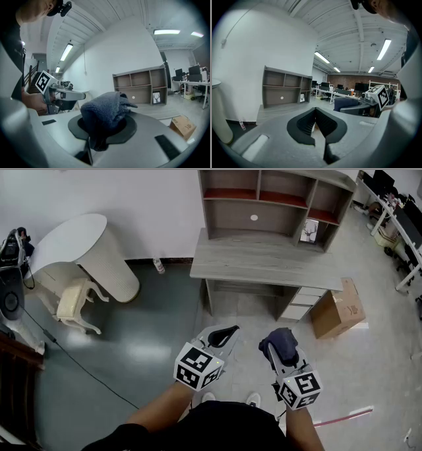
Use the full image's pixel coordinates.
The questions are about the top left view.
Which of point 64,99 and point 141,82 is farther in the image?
point 141,82

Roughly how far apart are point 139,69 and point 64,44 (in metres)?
2.717

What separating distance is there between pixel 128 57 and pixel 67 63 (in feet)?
12.525

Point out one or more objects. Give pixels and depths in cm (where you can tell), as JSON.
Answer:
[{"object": "shelf", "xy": [140, 85], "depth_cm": 66.7}, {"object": "cloth", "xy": [106, 113]}]

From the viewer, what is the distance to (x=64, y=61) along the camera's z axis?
8.355ft

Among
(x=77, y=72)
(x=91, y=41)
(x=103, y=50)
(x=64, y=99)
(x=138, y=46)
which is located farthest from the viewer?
(x=77, y=72)

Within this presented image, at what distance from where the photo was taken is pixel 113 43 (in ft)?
3.363

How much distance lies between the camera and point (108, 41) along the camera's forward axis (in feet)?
3.618

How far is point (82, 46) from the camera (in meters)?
1.774

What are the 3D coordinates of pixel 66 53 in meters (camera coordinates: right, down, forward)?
(-1.524, -1.185, 1.547)

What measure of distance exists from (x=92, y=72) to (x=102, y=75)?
0.400 metres

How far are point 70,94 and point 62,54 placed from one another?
238.0 cm

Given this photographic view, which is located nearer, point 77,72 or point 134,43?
point 134,43

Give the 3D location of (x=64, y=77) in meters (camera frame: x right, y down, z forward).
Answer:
(-3.227, -0.401, 3.365)

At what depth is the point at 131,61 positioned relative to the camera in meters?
0.848

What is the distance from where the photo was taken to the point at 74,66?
2.141 meters

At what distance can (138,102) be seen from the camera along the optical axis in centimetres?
79.4

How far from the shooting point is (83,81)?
1732mm
